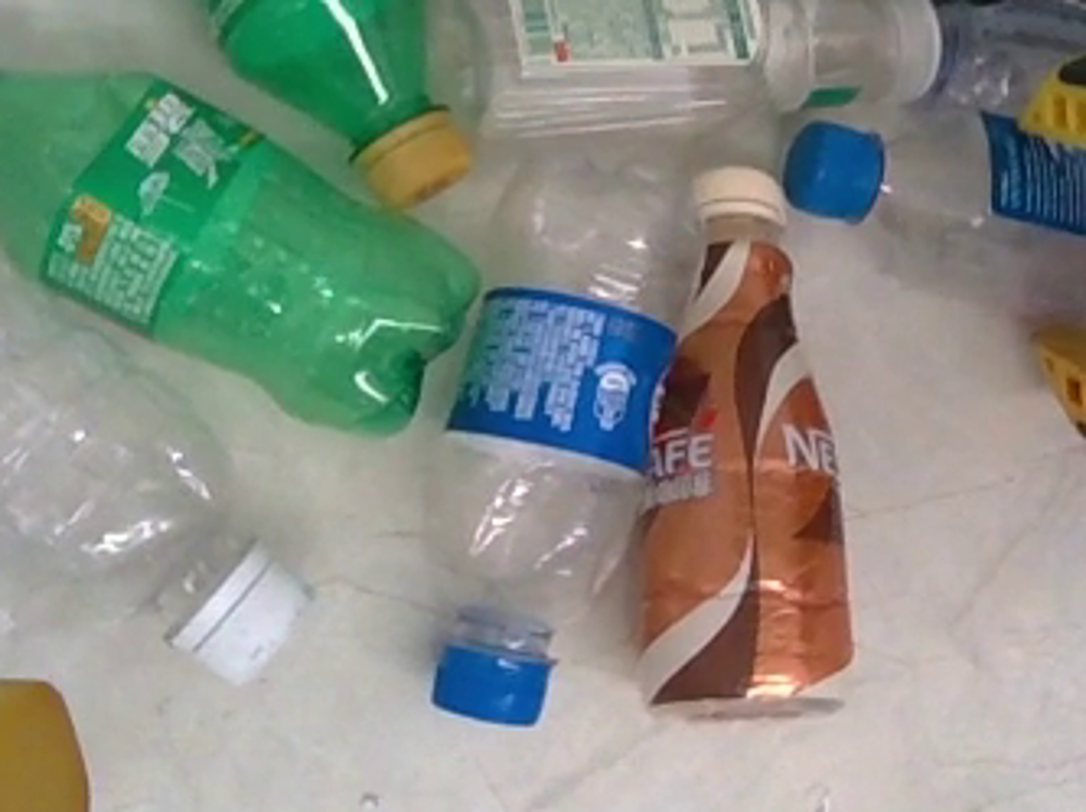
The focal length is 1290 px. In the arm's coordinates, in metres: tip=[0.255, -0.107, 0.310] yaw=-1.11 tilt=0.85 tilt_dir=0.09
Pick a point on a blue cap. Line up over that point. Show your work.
Blue cap: pixel (833, 161)
Where the gripper would land: (311, 705)
Error right in the picture ≈ 0.143 m
Error up in the picture ≈ 0.165 m
Picture right, in the arm's axes = (cos(yaw), sin(yaw)) = (cos(-1.11), sin(-1.11)) = (0.445, -0.896)
Picture up, in the arm's axes = (-sin(yaw), cos(yaw)) = (0.896, 0.445)
Move = error right × picture right + error up × picture up = 0.143 × (0.445, -0.896) + 0.165 × (0.896, 0.445) = (0.211, -0.055) m
New position = tip + move = (0.255, -0.107) + (0.211, -0.055) = (0.466, -0.162) m
Distance to move = √(0.211² + (-0.055)²) = 0.218 m
Lined up already (within 0.02 m)? 0.218 ≥ 0.02, so no
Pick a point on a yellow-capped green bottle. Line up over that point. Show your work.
Yellow-capped green bottle: pixel (135, 197)
Where the gripper would land: (311, 705)
Error right in the picture ≈ -0.058 m
Error up in the picture ≈ 0.118 m
Picture right, in the arm's axes = (cos(yaw), sin(yaw)) = (cos(-1.11), sin(-1.11)) = (0.445, -0.896)
Picture up, in the arm's axes = (-sin(yaw), cos(yaw)) = (0.896, 0.445)
Move = error right × picture right + error up × picture up = -0.058 × (0.445, -0.896) + 0.118 × (0.896, 0.445) = (0.080, 0.104) m
New position = tip + move = (0.255, -0.107) + (0.080, 0.104) = (0.335, -0.003) m
Distance to move = √(0.080² + 0.104²) = 0.131 m
Lined up already (within 0.02 m)? 0.131 ≥ 0.02, so no
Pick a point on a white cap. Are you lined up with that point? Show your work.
White cap: pixel (252, 611)
Where the gripper would land: (311, 705)
Error right in the picture ≈ -0.019 m
Error up in the picture ≈ 0.022 m
Picture right, in the arm's axes = (cos(yaw), sin(yaw)) = (cos(-1.11), sin(-1.11)) = (0.445, -0.896)
Picture up, in the arm's axes = (-sin(yaw), cos(yaw)) = (0.896, 0.445)
Move = error right × picture right + error up × picture up = -0.019 × (0.445, -0.896) + 0.022 × (0.896, 0.445) = (0.011, 0.027) m
New position = tip + move = (0.255, -0.107) + (0.011, 0.027) = (0.266, -0.080) m
Distance to move = √(0.011² + 0.027²) = 0.029 m
Lined up (within 0.02 m)? 0.029 ≥ 0.02, so no
